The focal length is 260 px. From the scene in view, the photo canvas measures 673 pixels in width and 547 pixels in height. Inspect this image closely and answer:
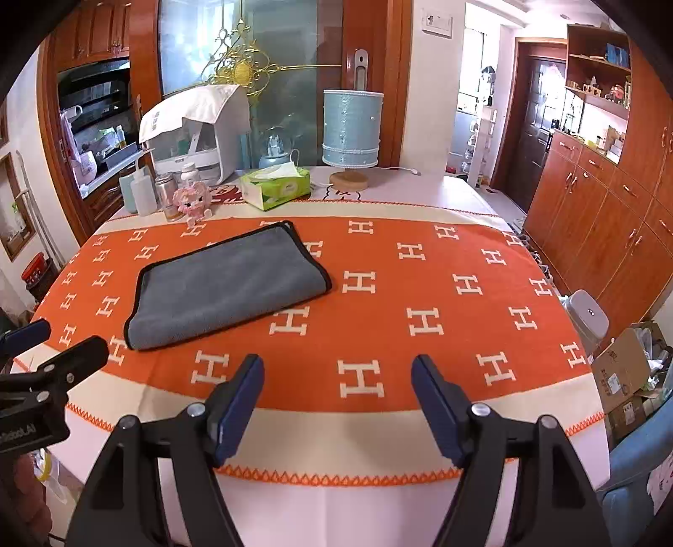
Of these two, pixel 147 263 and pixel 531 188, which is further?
pixel 531 188

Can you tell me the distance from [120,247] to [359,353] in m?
0.588

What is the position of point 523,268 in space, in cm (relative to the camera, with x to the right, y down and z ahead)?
(36.2, -4.1, 40.5)

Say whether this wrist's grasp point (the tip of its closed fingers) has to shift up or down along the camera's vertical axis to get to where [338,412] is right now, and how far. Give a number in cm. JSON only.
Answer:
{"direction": "down", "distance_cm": 8.7}

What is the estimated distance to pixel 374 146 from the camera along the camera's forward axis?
1.693 ft

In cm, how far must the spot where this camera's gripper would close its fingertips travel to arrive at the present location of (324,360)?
15.9

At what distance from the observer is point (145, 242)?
448 millimetres

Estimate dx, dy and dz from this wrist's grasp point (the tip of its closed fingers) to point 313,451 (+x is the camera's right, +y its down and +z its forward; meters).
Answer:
(-0.024, 0.117, 0.080)

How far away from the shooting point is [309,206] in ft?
1.736

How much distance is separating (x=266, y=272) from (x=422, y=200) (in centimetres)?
42.0

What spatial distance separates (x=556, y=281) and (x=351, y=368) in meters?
1.965

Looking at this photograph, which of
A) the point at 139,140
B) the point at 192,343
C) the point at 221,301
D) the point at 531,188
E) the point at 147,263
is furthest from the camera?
the point at 531,188

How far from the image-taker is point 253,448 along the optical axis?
0.678 ft

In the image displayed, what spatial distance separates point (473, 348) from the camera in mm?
291

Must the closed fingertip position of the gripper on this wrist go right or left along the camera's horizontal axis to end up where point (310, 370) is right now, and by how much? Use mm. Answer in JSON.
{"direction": "left", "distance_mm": 31}

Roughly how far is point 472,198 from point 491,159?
2765mm

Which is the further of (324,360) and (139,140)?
(139,140)

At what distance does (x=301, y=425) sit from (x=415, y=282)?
0.254 m

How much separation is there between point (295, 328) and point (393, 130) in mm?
655

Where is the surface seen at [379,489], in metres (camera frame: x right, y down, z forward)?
(0.039, 0.184, 0.182)

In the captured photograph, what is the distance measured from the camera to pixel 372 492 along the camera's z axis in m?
0.181

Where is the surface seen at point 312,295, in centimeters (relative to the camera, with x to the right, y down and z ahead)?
(-3.3, 0.7, 33.9)

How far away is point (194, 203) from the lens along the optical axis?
18.23 inches

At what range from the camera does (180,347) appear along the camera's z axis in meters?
0.282

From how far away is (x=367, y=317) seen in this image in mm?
326

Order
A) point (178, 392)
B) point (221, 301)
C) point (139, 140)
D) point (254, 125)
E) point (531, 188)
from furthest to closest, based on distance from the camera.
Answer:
1. point (531, 188)
2. point (254, 125)
3. point (139, 140)
4. point (221, 301)
5. point (178, 392)
